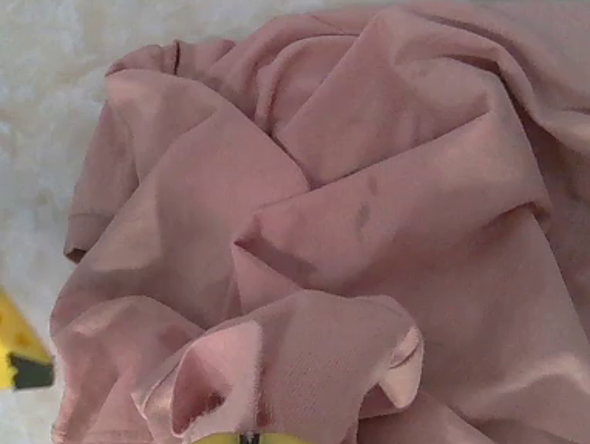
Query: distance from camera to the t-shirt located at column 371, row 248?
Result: 27.0 cm
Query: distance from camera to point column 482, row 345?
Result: 24.9 cm
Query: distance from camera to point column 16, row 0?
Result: 48.4 cm
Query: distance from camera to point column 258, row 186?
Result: 30.0 cm
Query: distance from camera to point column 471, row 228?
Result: 25.6 cm
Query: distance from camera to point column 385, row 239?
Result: 26.6 cm
